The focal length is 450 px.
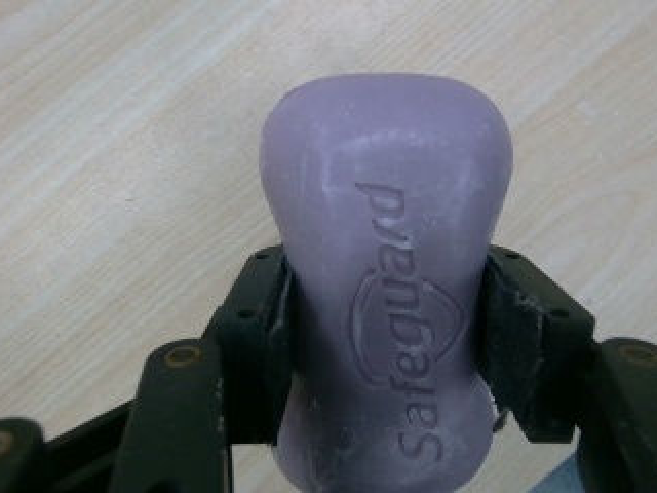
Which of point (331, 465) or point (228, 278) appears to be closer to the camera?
point (331, 465)

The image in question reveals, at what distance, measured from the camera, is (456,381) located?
0.080 meters

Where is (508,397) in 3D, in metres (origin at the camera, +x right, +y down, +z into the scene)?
(0.032, 0.027, 0.077)

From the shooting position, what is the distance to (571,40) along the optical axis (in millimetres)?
153

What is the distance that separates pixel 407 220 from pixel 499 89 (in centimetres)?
10.6

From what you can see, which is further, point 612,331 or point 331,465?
point 612,331

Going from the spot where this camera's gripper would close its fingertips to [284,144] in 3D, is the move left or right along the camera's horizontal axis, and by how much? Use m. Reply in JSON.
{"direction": "left", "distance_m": 0.022}

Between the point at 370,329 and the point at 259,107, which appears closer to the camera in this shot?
the point at 370,329

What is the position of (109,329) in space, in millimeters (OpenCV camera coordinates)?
(-73, 28, 151)

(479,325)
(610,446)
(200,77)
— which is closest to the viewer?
(610,446)

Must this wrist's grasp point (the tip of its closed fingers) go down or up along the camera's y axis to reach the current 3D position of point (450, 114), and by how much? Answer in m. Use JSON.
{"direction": "up", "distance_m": 0.030}

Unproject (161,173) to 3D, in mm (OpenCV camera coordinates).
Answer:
(-55, -24, 148)

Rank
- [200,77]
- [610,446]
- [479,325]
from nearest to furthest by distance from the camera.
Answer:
[610,446] → [479,325] → [200,77]

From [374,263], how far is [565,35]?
134 millimetres

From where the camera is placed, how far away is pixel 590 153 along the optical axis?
0.157 meters

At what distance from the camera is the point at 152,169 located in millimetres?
148

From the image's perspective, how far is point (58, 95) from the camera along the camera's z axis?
144mm

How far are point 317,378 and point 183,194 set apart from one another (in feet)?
0.301

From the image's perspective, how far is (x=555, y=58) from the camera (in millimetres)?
154

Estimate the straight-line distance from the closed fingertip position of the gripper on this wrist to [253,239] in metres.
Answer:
0.057

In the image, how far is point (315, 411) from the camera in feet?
0.268

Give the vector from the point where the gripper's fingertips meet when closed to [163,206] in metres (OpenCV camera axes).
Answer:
(-0.069, -0.021, 0.036)

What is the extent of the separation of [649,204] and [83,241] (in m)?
0.201

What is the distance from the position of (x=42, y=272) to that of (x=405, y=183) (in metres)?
0.132

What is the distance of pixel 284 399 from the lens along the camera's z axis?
79mm

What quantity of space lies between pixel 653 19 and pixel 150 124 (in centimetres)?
18.0

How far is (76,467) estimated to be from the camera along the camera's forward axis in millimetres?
62
